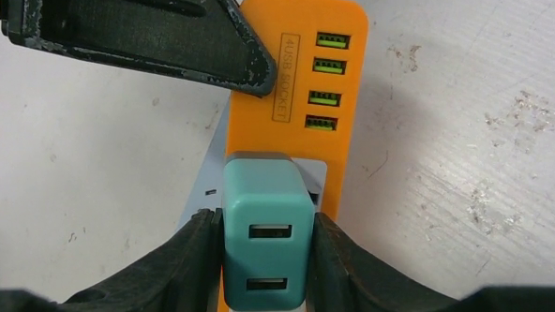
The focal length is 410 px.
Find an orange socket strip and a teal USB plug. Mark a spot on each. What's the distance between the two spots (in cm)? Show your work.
Orange socket strip: pixel (310, 28), depth ≈ 15.0 cm
Teal USB plug: pixel (266, 202), depth ≈ 11.6 cm
Gap in the image plane ≈ 6.4 cm
Depth gap = 15.0 - 11.6 = 3.4 cm
Straight-line distance = √(gap in the image plane² + depth gap²) = √(6.4² + 3.4²) = 7.2 cm
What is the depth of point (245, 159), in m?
0.15
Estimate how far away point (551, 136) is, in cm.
18.0
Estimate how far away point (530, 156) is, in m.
0.18
